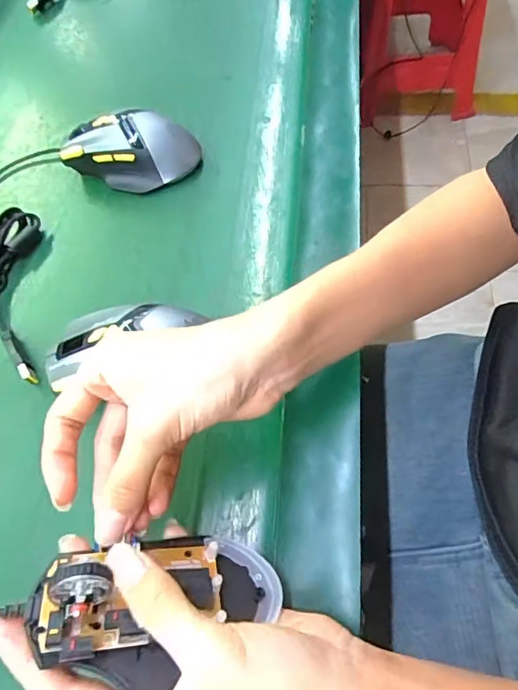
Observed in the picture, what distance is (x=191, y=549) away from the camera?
26.9 centimetres

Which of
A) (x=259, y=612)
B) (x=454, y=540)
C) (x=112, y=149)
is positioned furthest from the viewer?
(x=112, y=149)

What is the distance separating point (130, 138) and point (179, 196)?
5.8 centimetres

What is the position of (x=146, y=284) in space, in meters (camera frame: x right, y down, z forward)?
(-0.088, -0.050, 0.409)

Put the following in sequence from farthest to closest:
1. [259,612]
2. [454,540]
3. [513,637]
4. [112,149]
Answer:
[112,149] → [454,540] → [513,637] → [259,612]

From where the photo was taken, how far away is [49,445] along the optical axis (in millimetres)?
265

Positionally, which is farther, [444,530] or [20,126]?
[20,126]

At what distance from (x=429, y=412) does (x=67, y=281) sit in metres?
0.324

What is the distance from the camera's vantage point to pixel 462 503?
1.201ft

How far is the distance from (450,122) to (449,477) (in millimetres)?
1355

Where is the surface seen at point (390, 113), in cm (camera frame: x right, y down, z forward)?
(39.0, -68.4, 139.7)

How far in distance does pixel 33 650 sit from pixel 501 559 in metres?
0.259

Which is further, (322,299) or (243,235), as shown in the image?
(243,235)

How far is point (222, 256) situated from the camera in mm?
402

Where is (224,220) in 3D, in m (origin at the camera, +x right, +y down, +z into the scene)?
(-0.027, -0.105, 0.417)

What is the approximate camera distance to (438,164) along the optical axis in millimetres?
1351

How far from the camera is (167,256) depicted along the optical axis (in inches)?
16.27

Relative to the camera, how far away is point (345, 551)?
0.930 ft

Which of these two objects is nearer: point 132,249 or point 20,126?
point 132,249

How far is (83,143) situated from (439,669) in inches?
17.56

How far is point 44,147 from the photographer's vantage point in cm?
48.0

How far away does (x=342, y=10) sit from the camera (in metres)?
0.530

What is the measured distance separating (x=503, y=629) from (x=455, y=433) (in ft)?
0.462
